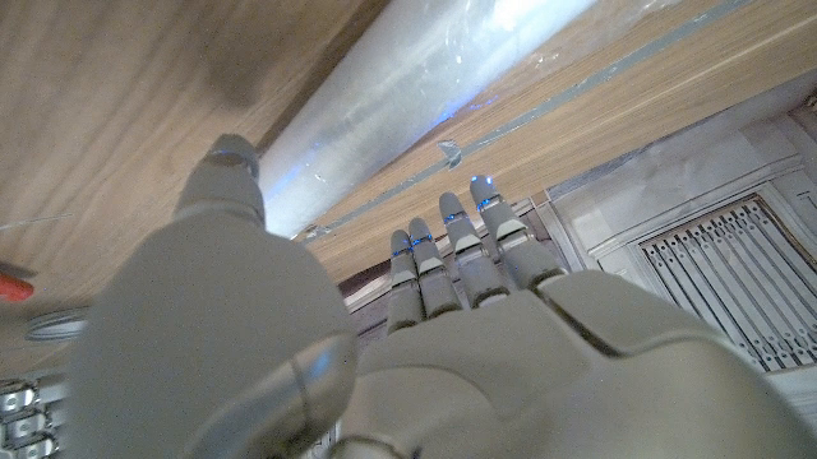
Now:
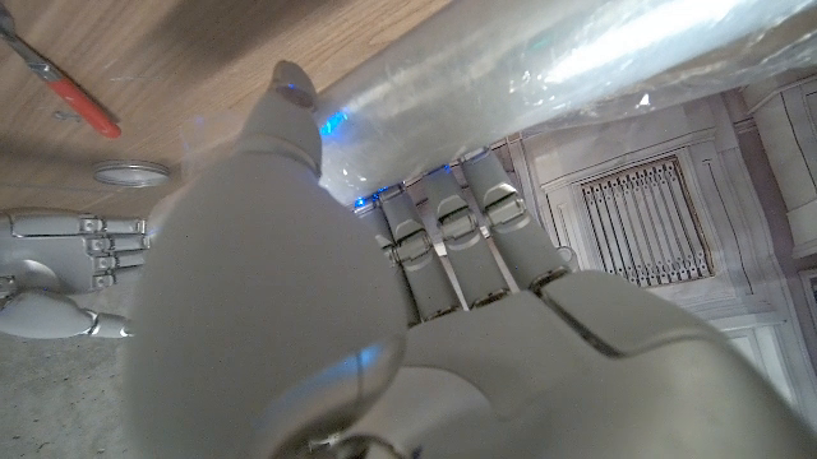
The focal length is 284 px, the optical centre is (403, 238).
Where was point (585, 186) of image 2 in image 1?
[645, 245]
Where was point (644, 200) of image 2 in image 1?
[733, 253]
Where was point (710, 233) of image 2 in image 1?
out of view
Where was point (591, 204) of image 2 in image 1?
[660, 266]
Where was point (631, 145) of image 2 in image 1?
[692, 190]
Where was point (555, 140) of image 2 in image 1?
[593, 197]
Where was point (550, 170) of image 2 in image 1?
[596, 231]
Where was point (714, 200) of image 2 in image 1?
out of view
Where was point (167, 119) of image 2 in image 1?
[106, 259]
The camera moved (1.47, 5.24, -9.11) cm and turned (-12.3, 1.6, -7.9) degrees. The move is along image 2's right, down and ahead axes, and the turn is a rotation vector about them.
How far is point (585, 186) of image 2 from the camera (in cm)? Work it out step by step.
In image 1: (645, 245)
Lens distortion: small
With the camera's turn undone = (645, 245) rotated by (12.3, -1.6, 7.9) degrees = (634, 217)
Disparity in x = 634 - 585 = 49 px
Pixels from centre = 634 - 403 = 231 px
Depth = (focal length * move right - pixels from centre * move ahead) / disparity = (284 * 1.47 - 231 * (-9.11)) / 49 = (417.48 - (-2104.41)) / 49 = 2521.89 / 49 = 51.5 cm
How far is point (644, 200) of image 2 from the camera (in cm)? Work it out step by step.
In image 1: (733, 253)
Lens distortion: small
With the camera's turn undone = (733, 253) rotated by (12.3, -1.6, 7.9) degrees = (713, 236)
Disparity in x = 713 - 644 = 69 px
Pixels from centre = 713 - 403 = 310 px
Depth = (focal length * move right - pixels from centre * move ahead) / disparity = (284 * 1.47 - 310 * (-9.11)) / 69 = (417.48 - (-2824.1)) / 69 = 3241.58 / 69 = 47.0 cm
